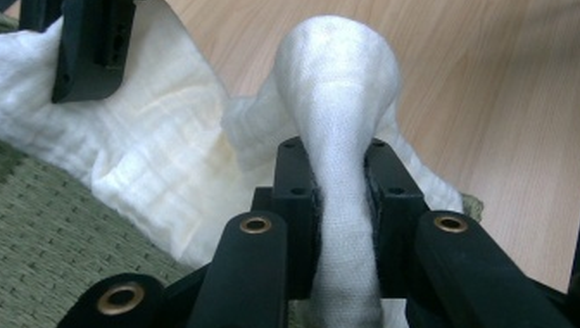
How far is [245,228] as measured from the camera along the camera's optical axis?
72mm

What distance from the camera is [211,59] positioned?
371mm

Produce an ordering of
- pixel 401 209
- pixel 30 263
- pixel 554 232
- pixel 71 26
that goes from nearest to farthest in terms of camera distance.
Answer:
pixel 401 209
pixel 71 26
pixel 554 232
pixel 30 263

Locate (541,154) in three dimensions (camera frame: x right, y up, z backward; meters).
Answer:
(0.203, 0.008, -0.294)

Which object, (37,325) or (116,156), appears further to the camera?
(37,325)

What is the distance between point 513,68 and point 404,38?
0.102 m

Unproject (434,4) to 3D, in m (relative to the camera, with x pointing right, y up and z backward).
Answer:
(0.148, 0.163, -0.379)

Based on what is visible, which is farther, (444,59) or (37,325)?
(444,59)

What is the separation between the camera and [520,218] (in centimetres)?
27.2

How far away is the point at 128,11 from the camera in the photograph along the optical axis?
13.0 cm

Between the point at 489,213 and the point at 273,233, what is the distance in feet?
0.850

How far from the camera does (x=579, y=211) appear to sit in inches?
10.61

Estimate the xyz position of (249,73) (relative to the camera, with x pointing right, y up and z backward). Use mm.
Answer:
(-38, 86, -359)

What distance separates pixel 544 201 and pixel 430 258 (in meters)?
0.271

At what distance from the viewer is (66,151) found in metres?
0.141

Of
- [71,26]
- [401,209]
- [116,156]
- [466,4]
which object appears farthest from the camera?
[466,4]

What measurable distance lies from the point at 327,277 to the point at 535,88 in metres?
0.332

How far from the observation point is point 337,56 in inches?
4.11

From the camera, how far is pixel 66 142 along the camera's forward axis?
139 millimetres

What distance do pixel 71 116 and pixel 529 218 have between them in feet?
0.971

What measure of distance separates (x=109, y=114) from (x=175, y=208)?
43mm

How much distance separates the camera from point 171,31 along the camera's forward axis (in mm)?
156

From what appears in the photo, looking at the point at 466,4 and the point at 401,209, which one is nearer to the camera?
the point at 401,209
